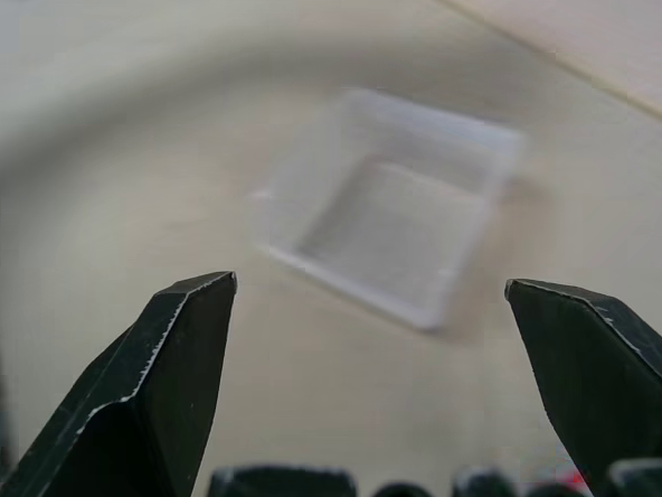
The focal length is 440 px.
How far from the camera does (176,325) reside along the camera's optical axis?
6.9 cm

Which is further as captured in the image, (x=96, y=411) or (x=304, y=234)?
(x=304, y=234)

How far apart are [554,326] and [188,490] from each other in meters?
0.071

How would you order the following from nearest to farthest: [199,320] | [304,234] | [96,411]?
[96,411]
[199,320]
[304,234]

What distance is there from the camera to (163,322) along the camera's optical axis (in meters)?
0.068

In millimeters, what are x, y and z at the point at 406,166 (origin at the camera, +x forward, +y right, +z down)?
(264, 45, -49)

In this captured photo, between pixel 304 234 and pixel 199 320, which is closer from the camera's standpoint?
pixel 199 320

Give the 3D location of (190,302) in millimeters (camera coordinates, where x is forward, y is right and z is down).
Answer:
(75, -24, 9)

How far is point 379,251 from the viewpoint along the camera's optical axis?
0.234m

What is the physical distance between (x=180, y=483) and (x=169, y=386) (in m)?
0.016

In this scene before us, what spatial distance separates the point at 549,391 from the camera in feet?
0.283

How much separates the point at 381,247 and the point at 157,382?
181mm

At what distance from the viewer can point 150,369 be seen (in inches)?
2.41

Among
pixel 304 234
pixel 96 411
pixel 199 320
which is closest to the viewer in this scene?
pixel 96 411

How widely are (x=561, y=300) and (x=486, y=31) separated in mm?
321

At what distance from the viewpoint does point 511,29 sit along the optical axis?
1.102 feet

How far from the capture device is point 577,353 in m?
0.076

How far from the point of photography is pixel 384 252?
0.233 meters

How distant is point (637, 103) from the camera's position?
0.276 metres

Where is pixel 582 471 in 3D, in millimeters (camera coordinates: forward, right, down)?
(76, 44, 39)

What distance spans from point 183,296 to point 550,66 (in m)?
0.321

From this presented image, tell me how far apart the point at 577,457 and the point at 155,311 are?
0.251 feet
